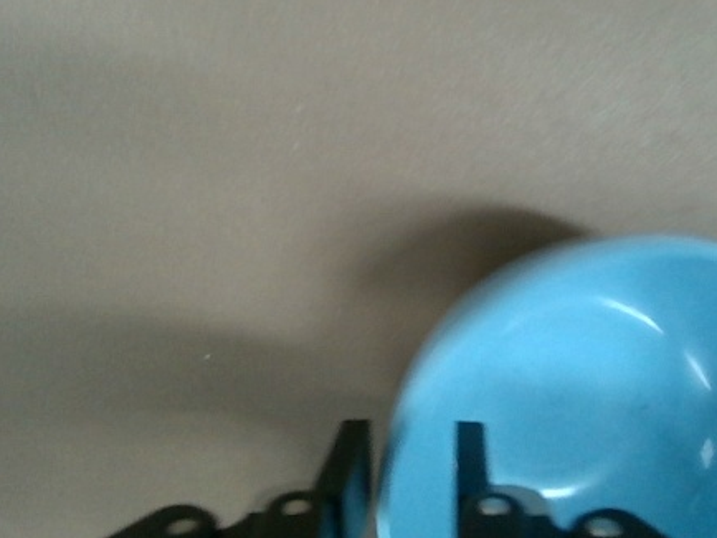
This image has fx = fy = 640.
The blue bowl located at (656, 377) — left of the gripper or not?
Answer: no
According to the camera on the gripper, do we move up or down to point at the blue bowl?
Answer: up
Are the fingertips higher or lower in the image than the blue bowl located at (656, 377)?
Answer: lower
